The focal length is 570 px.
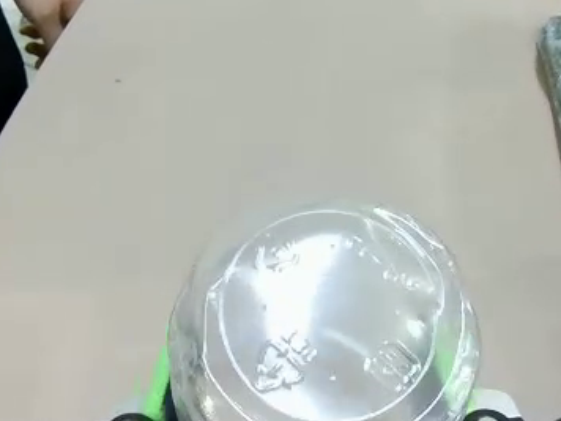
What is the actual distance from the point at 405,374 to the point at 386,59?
22.9 cm

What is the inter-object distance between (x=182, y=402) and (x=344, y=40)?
249 mm

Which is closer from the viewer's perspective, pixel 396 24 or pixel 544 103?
pixel 544 103

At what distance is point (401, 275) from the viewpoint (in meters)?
0.120

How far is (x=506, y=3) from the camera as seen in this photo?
34.8 centimetres

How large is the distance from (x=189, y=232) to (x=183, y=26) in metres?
0.140

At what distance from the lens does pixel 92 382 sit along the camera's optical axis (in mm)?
192

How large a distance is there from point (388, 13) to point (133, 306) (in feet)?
0.761

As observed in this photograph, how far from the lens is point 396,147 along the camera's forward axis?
26.6 centimetres

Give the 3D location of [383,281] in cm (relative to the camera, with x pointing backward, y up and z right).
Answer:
(-11.9, -1.5, 2.2)

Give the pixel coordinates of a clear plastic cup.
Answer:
(322, 336)

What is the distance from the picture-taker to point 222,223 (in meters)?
0.235

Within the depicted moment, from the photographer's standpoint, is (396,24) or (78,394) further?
(396,24)

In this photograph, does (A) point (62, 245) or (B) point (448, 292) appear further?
(A) point (62, 245)

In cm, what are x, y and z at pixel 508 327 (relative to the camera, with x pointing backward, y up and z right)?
(-21.4, -4.7, 9.1)

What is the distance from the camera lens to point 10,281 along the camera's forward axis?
8.38 inches

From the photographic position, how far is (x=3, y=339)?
198 millimetres

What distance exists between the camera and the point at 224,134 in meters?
0.264
